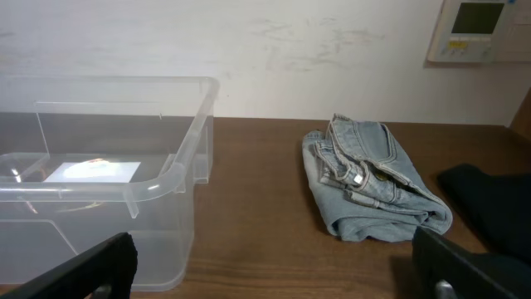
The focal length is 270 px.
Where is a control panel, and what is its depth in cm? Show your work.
Location: (480, 31)
Edge pixels: (435, 31), (505, 31)
Size in the image = 505 − 435 = 70 px
True size ≈ 14.0 cm
Distance from the camera = focal length × true size ÷ size in the image = 270 × 14.0 ÷ 70 = 54.0 cm
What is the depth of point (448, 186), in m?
0.389
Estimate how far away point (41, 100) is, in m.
0.412
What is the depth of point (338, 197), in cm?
33.2
